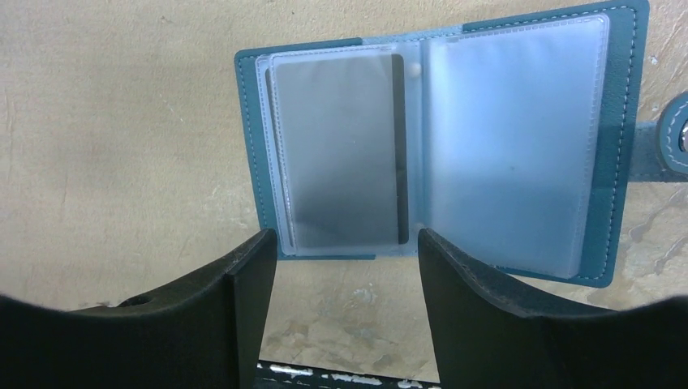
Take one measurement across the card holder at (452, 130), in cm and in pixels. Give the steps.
Physical size ≈ 15.9 cm
Edges: (255, 190), (631, 140)
Size in the image = sqrt((631 - 255)^2 + (190 - 140)^2) = 379 px
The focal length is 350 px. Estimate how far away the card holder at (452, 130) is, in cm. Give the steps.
Depth = focal length * physical size / size in the image = 350 * 15.9 / 379 = 14.7 cm
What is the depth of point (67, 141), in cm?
18.3
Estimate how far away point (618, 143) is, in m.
0.129
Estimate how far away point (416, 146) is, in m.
0.157
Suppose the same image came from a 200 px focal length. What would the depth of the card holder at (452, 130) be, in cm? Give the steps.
Depth = focal length * physical size / size in the image = 200 * 15.9 / 379 = 8.4 cm
